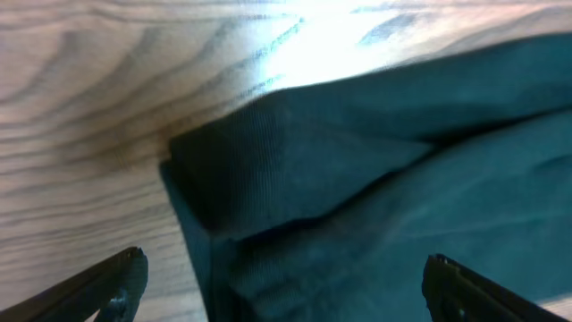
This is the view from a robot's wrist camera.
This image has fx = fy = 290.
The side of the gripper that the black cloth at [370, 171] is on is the right.
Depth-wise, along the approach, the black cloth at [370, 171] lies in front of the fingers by 6 cm.
